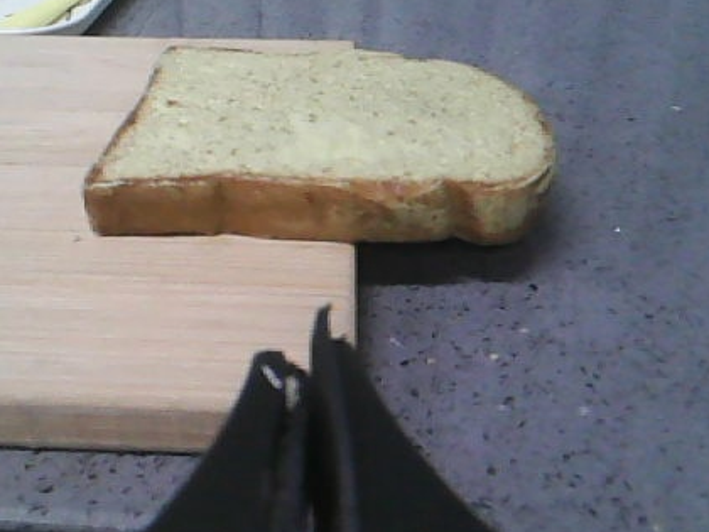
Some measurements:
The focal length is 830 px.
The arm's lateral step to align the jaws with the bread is 0.009 m right.
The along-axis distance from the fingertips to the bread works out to 0.154 m.
